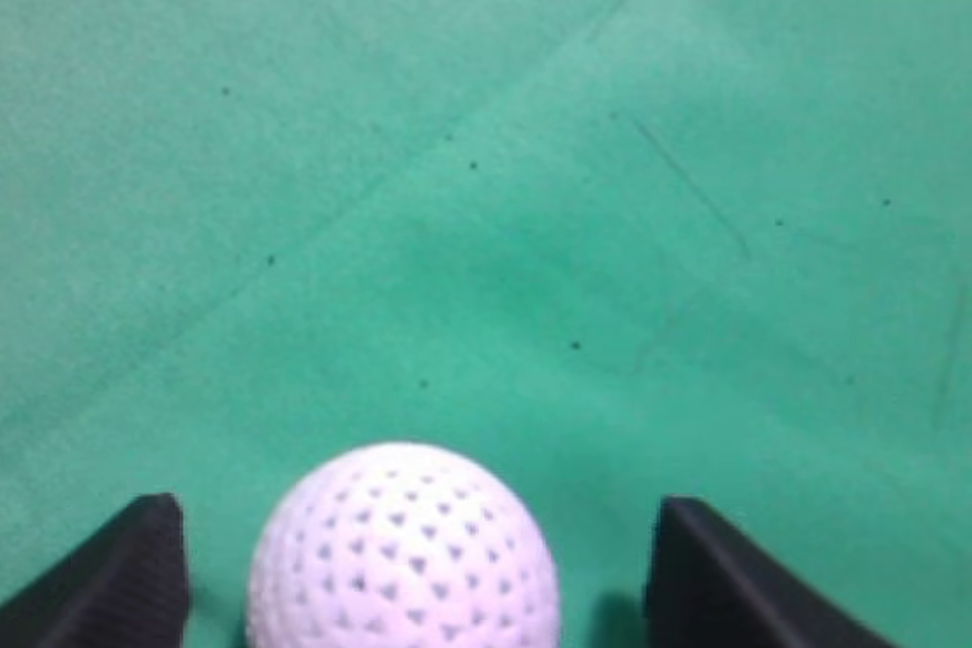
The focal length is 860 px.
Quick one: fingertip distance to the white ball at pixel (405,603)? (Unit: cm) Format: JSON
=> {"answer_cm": 3}
